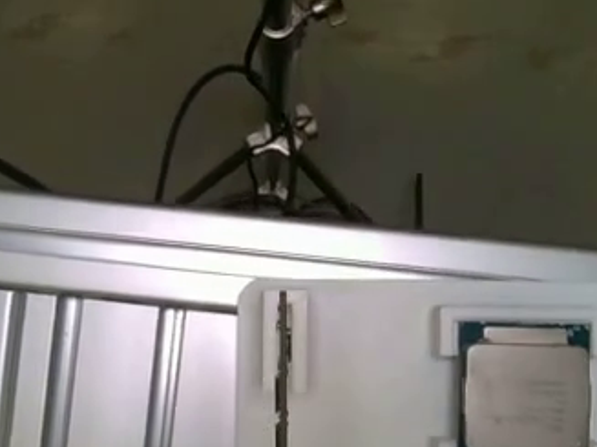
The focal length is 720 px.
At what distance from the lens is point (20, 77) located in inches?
46.23

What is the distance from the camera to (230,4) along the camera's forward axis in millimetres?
1214

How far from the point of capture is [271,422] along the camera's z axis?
25.6 centimetres

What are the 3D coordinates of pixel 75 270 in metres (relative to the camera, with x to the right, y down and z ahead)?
(-0.085, 0.018, 0.267)

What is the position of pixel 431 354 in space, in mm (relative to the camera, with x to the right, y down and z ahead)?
(48, 48, 261)

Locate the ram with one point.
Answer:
(283,427)

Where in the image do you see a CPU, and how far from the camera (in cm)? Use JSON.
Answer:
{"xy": [524, 400], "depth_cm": 24.6}

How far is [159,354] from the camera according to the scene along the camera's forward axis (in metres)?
0.266

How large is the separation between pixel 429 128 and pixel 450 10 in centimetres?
20.3

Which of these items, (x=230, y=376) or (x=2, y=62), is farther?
(x=2, y=62)

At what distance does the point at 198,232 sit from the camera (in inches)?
10.72

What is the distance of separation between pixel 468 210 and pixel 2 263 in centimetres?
97.5

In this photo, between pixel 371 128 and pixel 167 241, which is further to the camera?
pixel 371 128

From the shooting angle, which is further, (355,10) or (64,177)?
(355,10)

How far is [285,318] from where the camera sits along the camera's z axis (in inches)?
9.42

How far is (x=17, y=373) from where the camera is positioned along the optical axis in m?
0.262

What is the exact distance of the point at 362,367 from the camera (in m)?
0.260

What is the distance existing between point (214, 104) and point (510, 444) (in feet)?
3.271

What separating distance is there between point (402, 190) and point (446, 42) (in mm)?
257
